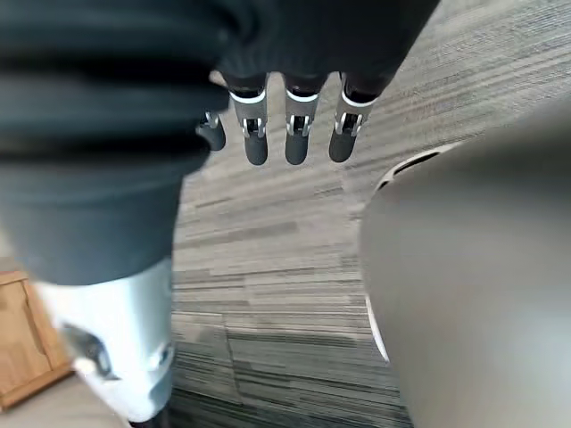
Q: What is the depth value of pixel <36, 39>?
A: 0.039 metres
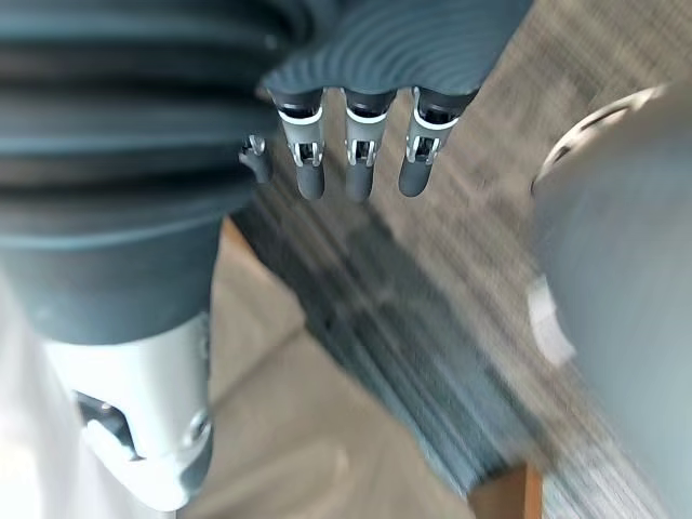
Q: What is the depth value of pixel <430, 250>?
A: 0.935 metres
